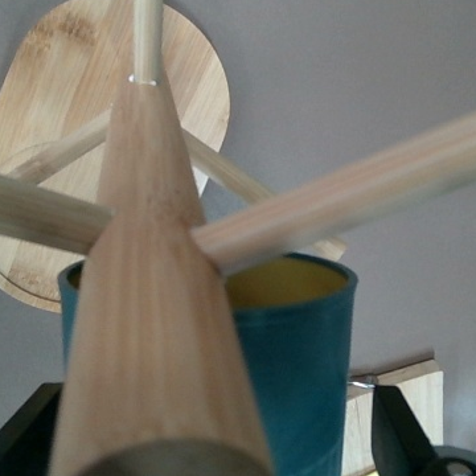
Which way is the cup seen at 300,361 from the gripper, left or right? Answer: right
